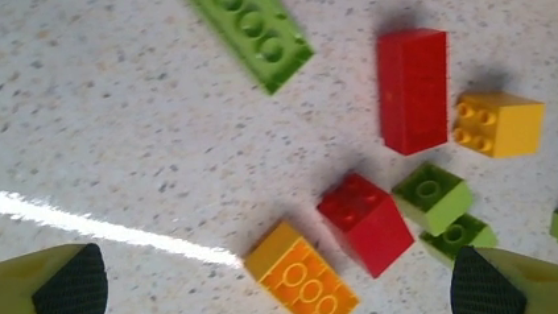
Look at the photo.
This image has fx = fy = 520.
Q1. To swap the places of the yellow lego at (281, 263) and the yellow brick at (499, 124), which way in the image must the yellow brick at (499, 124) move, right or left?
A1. left

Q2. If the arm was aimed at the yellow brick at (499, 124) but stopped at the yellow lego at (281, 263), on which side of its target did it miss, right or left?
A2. left

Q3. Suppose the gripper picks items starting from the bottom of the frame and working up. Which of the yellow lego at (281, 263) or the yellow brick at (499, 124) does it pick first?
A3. the yellow lego

